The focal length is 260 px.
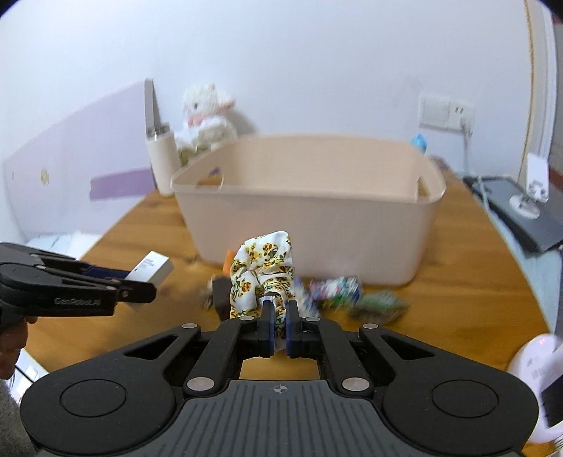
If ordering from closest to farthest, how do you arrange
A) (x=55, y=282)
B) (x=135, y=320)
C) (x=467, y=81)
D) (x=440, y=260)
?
(x=55, y=282) → (x=135, y=320) → (x=440, y=260) → (x=467, y=81)

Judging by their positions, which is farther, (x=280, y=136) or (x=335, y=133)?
(x=335, y=133)

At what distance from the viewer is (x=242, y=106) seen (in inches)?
26.27

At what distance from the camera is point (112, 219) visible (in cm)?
87.2

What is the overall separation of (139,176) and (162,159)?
1.119 feet

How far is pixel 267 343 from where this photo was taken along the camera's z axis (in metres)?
0.091

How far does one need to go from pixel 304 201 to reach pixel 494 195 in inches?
23.82

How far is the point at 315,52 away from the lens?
1.757 ft

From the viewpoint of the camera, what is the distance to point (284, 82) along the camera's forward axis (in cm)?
60.3

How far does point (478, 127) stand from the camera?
0.533 metres

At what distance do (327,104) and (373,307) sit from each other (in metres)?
0.597

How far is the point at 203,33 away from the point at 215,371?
31.96 inches

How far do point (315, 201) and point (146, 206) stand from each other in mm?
438

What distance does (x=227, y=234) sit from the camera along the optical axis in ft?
0.905

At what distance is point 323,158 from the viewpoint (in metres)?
0.390

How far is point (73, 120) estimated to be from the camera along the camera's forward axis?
0.695m

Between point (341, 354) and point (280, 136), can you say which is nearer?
point (341, 354)

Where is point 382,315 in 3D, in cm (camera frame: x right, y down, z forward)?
(9.2, 6.2, 21.9)

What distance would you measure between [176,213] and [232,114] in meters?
0.393

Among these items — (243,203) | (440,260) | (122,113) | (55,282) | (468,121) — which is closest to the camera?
(55,282)

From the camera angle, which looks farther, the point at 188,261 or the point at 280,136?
the point at 280,136

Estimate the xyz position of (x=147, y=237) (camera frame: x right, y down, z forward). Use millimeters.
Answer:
(-229, -16, 414)

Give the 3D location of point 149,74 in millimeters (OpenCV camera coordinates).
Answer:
(-418, -549, 626)
